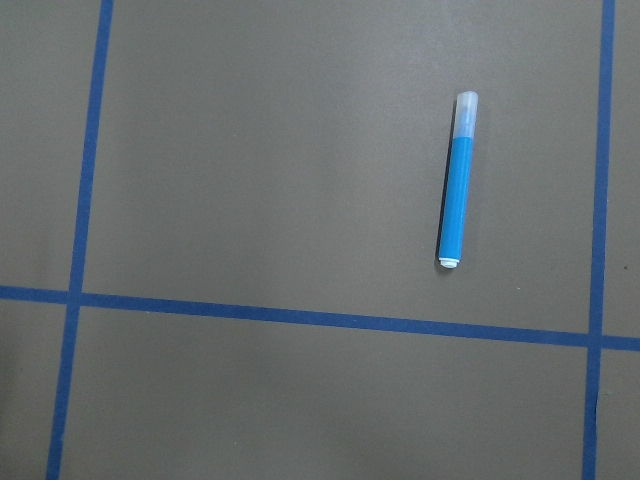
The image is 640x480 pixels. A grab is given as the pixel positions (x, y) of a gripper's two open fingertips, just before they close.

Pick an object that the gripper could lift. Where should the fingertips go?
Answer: [[432, 177], [480, 184]]

